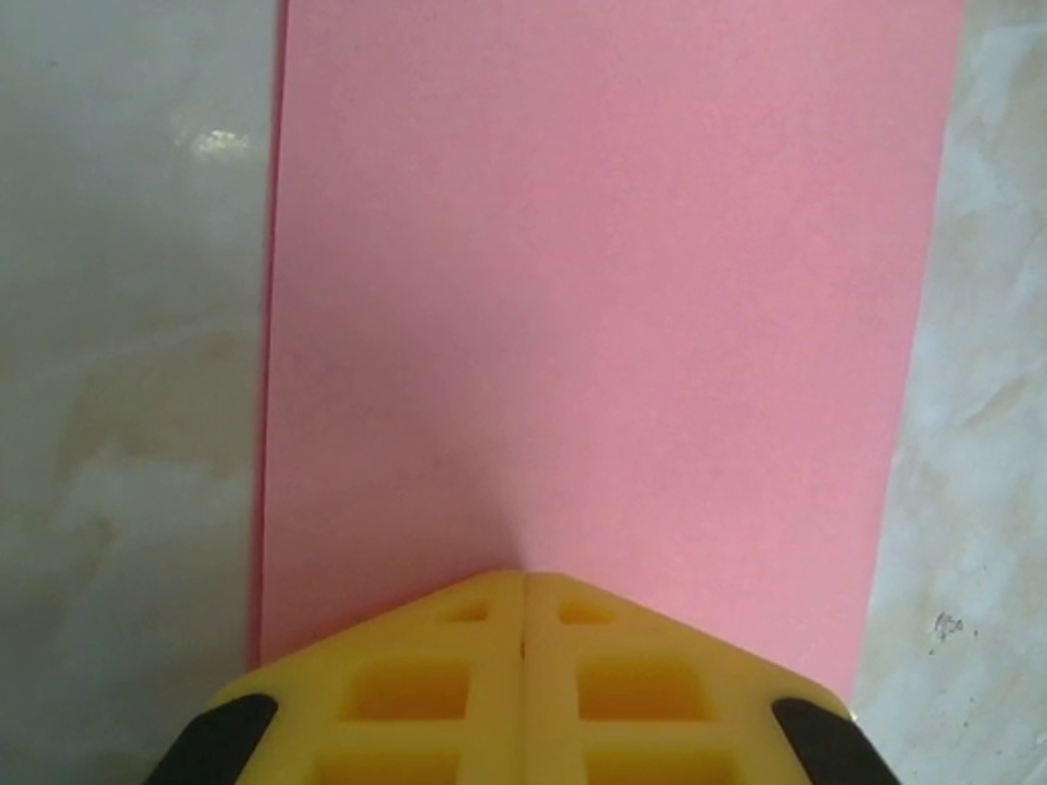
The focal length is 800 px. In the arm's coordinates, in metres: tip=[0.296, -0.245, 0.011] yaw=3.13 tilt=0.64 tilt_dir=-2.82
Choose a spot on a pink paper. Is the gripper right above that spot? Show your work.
Pink paper: pixel (619, 80)
Where the gripper would land: (518, 607)
Error right in the image ~ 0.012 m
Error up in the image ~ 0.060 m
Image right, in the arm's axes = (cos(yaw), sin(yaw)) = (cos(3.13), sin(3.13)) = (-1.000, 0.012)
Image up, in the arm's axes = (-sin(yaw), cos(yaw)) = (-0.012, -1.000)
Move = error right * image right + error up * image up = 0.012 * (-1.000, 0.012) + 0.060 * (-0.012, -1.000) = (-0.013, -0.060) m
New position = tip + move = (0.296, -0.245) + (-0.013, -0.060) = (0.283, -0.305) m
Length of the move = sqrt((-0.013)**2 + (-0.060)**2) = 0.061 m
Lined up (within 0.02 m)? 0.061 >= 0.02, so no
